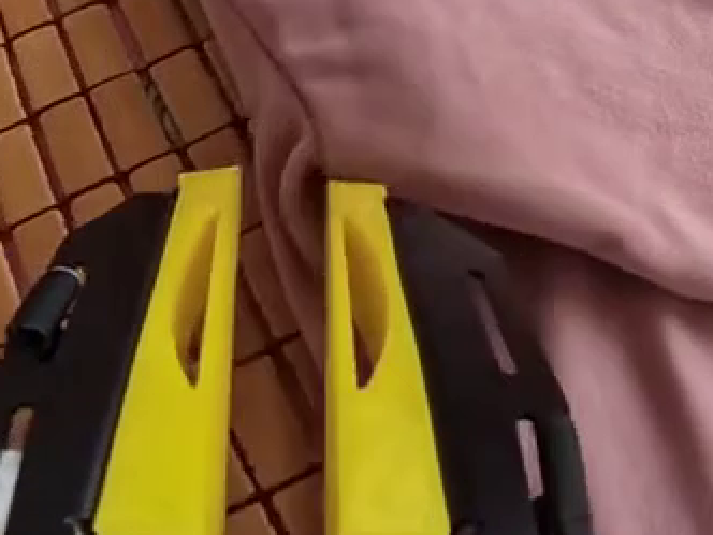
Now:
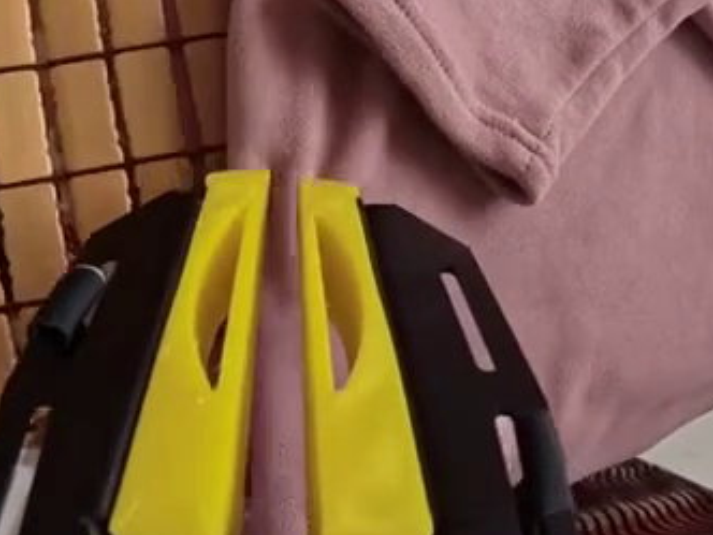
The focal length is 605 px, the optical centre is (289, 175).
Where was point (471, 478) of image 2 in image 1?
on the gripper
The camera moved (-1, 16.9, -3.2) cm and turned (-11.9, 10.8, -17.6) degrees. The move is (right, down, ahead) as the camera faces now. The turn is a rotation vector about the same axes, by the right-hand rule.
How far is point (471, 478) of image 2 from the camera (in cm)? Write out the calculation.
In image 1: it moves with the camera, so can't triangulate
Depth ≈ 6.6 cm
